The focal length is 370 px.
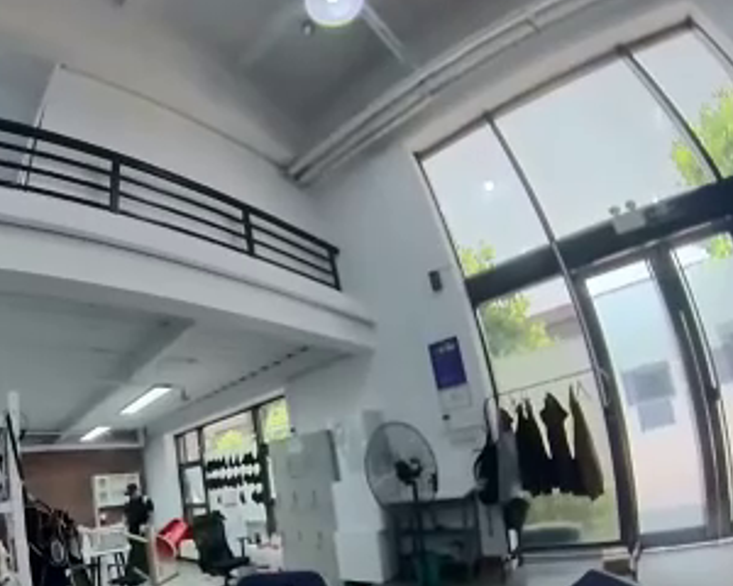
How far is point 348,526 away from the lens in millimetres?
3031

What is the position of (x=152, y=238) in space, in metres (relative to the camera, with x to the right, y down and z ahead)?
(-1.303, -0.423, 2.141)

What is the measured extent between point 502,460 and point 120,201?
3609mm

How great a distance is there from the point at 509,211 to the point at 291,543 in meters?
4.179

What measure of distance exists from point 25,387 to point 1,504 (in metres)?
2.964

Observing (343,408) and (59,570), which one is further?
(343,408)

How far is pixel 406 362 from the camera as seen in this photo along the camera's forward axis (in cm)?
380.3

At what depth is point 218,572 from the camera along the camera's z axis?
3009 millimetres

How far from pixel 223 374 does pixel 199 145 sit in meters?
2.772

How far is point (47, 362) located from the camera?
271.4cm

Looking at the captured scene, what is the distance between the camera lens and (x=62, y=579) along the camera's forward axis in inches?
47.28

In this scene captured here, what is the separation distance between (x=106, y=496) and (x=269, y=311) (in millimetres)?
3918

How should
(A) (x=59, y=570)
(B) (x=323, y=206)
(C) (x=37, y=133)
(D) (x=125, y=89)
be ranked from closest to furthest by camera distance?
(A) (x=59, y=570), (C) (x=37, y=133), (D) (x=125, y=89), (B) (x=323, y=206)

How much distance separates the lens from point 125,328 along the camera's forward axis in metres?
2.758

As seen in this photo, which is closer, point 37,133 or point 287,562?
point 37,133

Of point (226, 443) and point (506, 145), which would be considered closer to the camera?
point (506, 145)

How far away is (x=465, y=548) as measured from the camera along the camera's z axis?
2.734m

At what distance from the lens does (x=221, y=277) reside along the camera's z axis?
2599mm

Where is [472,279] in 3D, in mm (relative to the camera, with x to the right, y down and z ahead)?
(1059, -154, 3923)

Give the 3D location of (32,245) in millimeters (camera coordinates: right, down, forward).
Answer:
(-1716, -405, 1526)

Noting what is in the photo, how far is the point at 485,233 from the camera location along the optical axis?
4.042 metres

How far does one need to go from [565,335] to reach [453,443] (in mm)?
1405

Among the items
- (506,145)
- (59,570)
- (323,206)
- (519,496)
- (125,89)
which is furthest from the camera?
(323,206)
